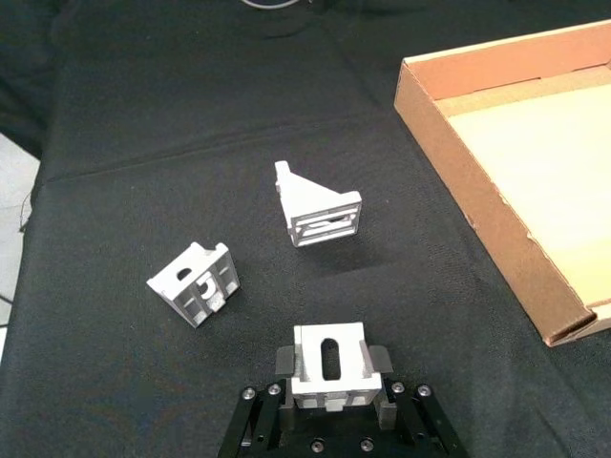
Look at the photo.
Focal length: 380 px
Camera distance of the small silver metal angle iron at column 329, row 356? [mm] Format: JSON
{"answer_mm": 179}
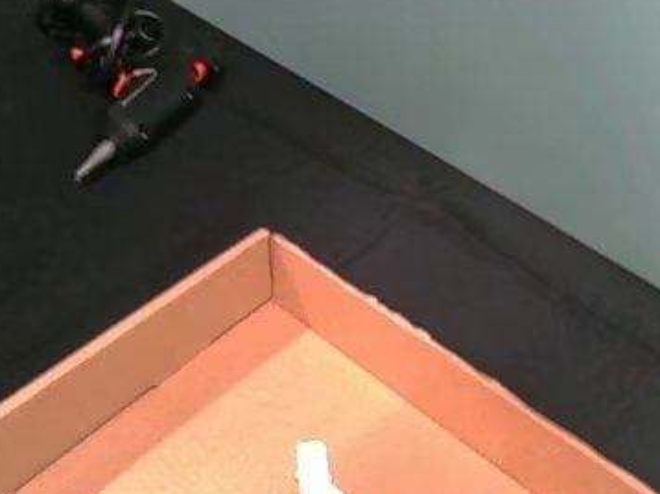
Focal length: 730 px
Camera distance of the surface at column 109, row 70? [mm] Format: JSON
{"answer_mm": 408}
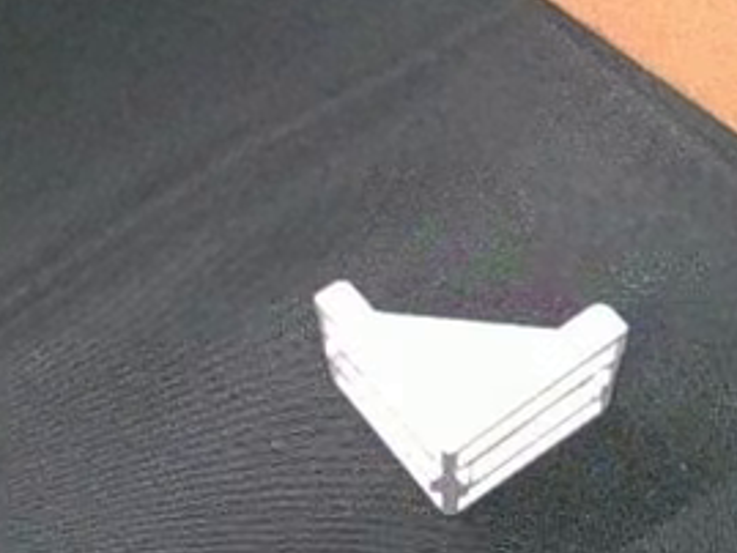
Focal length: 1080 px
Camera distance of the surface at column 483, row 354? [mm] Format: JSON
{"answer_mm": 196}
